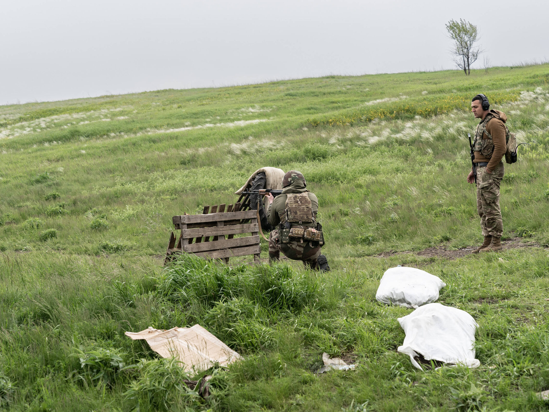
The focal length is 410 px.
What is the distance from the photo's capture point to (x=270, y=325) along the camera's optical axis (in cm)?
406

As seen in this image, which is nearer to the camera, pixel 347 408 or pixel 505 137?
pixel 347 408

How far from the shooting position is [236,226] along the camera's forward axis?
6520 mm

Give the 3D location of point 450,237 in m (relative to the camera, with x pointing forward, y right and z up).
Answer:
(8.06, 3.44, -0.61)

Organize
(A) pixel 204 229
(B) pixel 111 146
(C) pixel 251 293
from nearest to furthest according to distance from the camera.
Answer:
(C) pixel 251 293 < (A) pixel 204 229 < (B) pixel 111 146

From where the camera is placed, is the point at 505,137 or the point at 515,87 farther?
the point at 515,87

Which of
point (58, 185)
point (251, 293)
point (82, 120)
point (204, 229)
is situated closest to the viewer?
point (251, 293)

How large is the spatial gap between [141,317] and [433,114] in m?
20.1

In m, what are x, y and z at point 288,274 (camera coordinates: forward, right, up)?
(4.74, 0.16, -0.78)

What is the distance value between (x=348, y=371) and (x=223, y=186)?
11593 mm

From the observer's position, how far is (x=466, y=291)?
4602 mm

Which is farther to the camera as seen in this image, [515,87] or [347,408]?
[515,87]

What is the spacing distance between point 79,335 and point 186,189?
11.2 m

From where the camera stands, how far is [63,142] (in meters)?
28.1

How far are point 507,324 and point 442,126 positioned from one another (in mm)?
14439

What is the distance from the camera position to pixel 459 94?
2631cm

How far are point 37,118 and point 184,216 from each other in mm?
44090

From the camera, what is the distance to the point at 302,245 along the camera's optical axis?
6.09 meters

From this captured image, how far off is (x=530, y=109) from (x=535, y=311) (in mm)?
15281

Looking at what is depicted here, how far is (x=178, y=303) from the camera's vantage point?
4449mm

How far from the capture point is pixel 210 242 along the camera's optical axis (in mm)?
6175

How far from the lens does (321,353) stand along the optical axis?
11.8 feet

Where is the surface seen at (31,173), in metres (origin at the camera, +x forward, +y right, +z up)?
(19.14, -11.19, 1.50)
